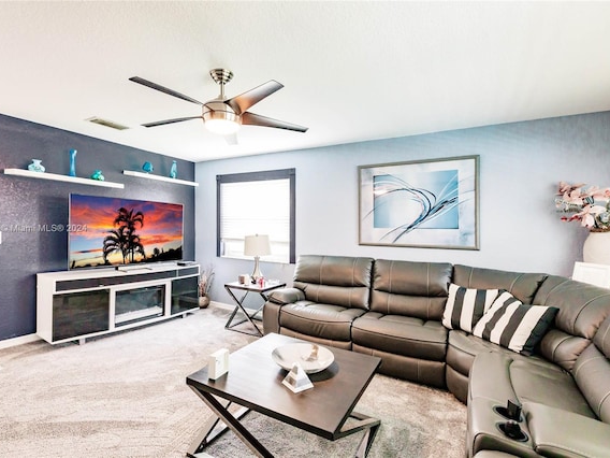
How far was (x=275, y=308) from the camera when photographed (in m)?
3.61

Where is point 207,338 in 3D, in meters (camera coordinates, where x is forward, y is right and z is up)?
(3.84, -1.18, -1.32)

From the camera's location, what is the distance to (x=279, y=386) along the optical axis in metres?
1.79

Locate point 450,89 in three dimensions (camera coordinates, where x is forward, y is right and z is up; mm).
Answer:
(2686, 1190, 1142)

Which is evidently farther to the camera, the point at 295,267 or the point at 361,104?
the point at 295,267

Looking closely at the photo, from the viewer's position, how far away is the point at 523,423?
4.74 ft

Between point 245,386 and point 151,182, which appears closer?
point 245,386

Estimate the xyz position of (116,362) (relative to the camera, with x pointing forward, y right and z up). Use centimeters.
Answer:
(307, -184, -130)

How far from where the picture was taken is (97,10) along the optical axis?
5.49ft

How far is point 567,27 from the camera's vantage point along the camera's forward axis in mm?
1873

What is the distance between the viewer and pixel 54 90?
2.68m

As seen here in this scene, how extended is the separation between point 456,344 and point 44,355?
393 cm

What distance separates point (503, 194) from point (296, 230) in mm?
2536

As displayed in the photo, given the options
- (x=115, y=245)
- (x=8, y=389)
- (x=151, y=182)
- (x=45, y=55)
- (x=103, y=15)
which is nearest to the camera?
(x=103, y=15)

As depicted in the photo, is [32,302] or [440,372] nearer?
[440,372]

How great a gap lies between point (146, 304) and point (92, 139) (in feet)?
7.57

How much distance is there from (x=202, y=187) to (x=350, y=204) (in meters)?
2.74

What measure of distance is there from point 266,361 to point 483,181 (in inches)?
119

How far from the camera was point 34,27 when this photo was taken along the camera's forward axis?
1815 millimetres

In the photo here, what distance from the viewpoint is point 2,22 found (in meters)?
1.76

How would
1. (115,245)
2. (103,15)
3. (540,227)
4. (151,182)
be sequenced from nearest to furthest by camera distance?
(103,15)
(540,227)
(115,245)
(151,182)

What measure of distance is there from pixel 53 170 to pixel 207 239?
2375mm

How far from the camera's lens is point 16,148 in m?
3.42
